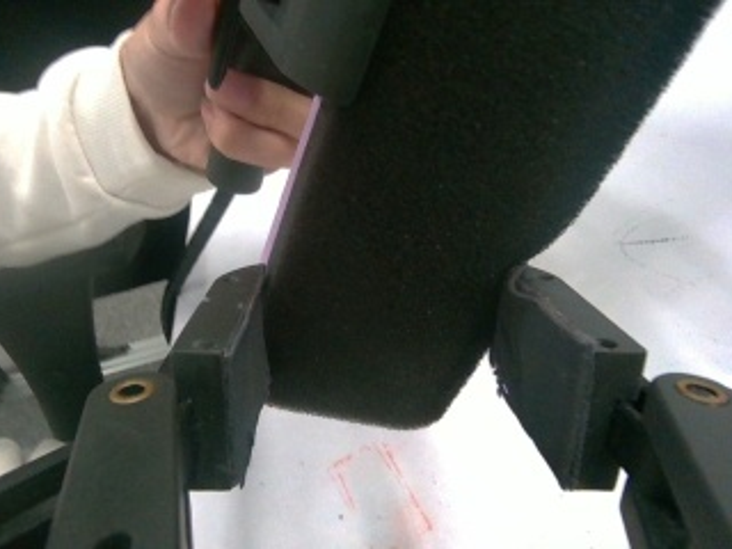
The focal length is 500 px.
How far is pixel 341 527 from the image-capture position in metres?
0.189

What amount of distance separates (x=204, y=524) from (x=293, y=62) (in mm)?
186

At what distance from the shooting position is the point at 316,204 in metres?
0.083

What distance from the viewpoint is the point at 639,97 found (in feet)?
0.253

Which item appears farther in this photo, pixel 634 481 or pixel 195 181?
pixel 195 181

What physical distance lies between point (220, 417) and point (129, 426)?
0.014 metres

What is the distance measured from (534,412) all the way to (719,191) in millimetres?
313

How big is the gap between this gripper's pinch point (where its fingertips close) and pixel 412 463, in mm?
119

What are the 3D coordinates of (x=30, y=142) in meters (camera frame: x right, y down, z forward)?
(-0.172, -0.068, 0.244)

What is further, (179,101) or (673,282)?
(673,282)

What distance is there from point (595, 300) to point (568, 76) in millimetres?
217

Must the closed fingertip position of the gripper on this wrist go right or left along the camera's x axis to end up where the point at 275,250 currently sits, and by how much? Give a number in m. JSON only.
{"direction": "left", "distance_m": 0.019}

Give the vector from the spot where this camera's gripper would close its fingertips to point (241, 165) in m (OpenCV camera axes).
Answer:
(-0.051, -0.049, 0.078)

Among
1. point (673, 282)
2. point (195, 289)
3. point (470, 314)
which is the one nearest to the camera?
point (470, 314)

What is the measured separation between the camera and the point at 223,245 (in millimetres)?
375

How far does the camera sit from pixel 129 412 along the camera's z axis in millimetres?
61

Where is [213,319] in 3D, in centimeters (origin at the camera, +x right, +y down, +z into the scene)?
(-2.4, 0.7, 7.8)

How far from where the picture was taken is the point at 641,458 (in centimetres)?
7.0

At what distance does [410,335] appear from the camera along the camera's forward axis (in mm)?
96

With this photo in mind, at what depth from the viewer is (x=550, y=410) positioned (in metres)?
0.082

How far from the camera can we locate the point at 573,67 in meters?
0.073

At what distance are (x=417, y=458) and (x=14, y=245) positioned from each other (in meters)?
0.254

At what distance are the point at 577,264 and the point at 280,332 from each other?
241mm

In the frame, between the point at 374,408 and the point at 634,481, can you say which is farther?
the point at 374,408

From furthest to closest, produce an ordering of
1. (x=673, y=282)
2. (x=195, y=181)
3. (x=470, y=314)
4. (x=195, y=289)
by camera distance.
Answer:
(x=195, y=289) > (x=673, y=282) > (x=195, y=181) > (x=470, y=314)

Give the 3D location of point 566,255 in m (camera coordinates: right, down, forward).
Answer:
(0.117, -0.011, 0.299)

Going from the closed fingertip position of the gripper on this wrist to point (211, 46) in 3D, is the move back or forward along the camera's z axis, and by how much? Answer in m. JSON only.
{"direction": "forward", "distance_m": 0.054}
